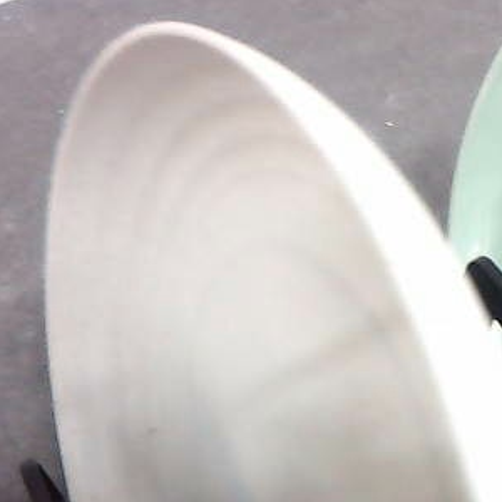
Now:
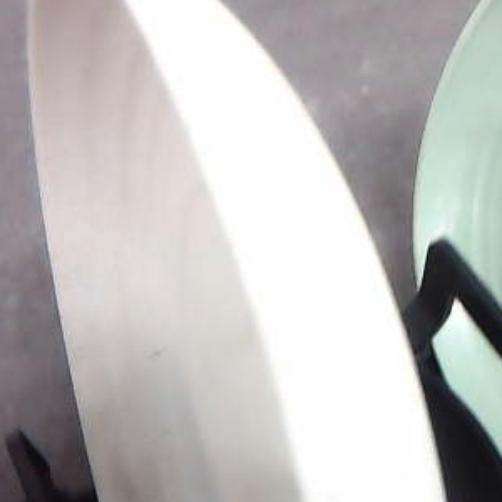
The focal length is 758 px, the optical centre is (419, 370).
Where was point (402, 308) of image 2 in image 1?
hidden
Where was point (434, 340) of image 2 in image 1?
hidden
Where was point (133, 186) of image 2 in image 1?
[164, 188]
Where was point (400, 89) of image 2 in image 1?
[425, 122]
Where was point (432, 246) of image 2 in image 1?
[471, 265]
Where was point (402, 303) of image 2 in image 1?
hidden
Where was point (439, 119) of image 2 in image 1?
[473, 136]
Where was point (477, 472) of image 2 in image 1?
out of view
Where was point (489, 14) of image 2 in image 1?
out of view
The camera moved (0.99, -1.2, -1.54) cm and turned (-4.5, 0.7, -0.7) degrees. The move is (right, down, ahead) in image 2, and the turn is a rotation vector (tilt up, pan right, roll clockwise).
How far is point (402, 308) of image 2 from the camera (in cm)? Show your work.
Match in image 1: hidden, so can't triangulate
Depth by eye ~ 33.7 cm
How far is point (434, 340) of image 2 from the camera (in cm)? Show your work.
Match in image 1: hidden, so can't triangulate
Depth by eye ~ 29.6 cm
